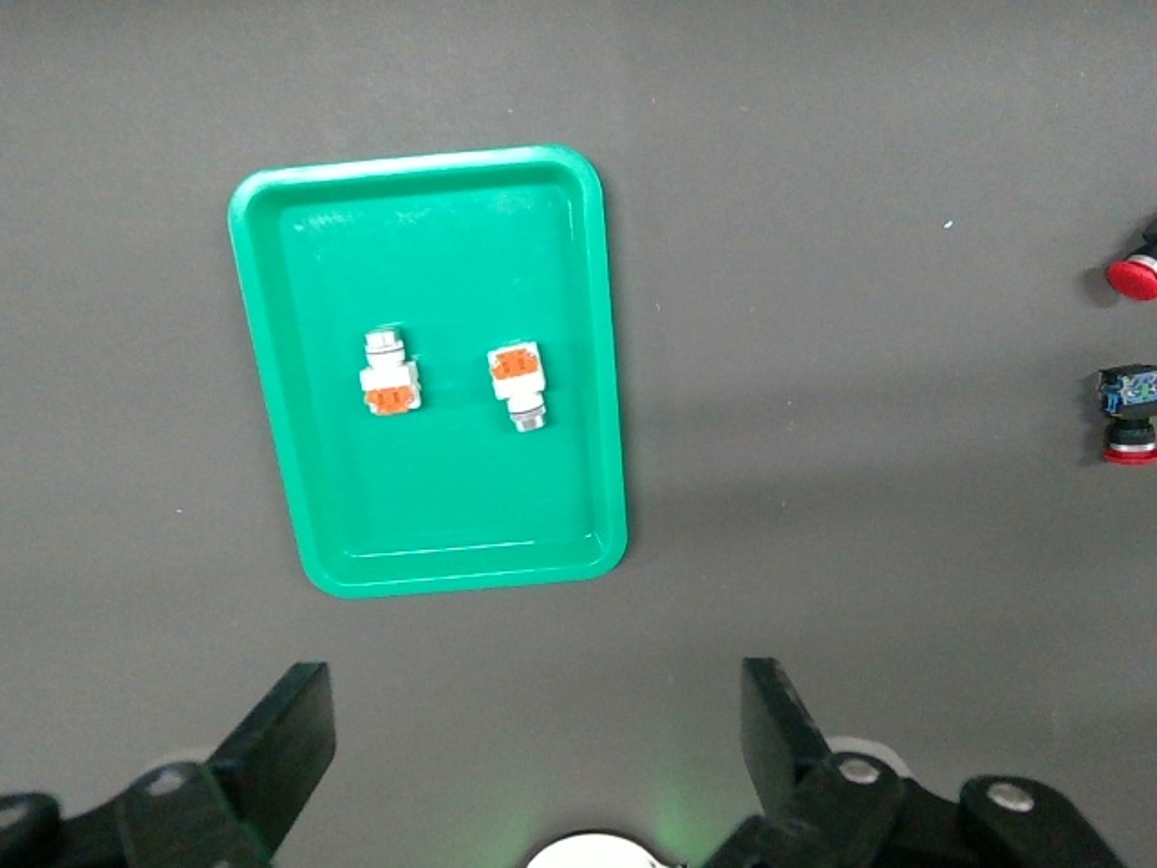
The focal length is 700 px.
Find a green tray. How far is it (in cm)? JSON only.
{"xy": [472, 252], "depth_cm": 52.4}
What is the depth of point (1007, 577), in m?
0.612
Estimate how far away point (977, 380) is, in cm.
56.1
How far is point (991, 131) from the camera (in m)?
0.508
